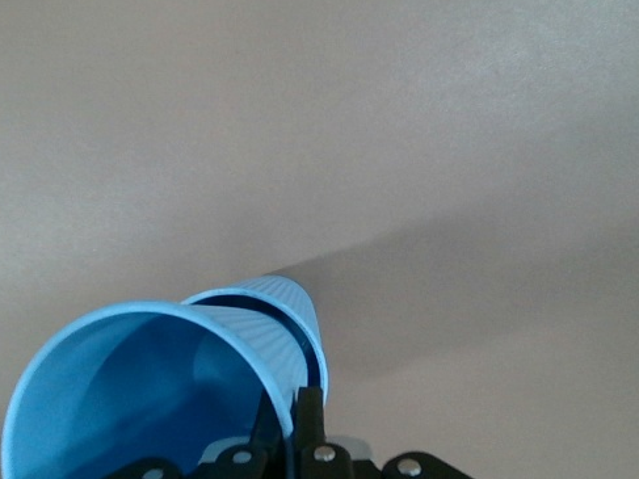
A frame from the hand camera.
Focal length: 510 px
<question>How far is the surface at 583,361 to the surface at 54,75?
A. 4 in B. 6 in C. 9 in D. 15 in</question>
<answer>D.</answer>
<question>At what distance from the camera does the surface at 163,432 appear?
A. 17 in B. 8 in</question>
<answer>B.</answer>
<question>the depth at the surface at 492,377?
A. 20 in B. 13 in</question>
<answer>B.</answer>
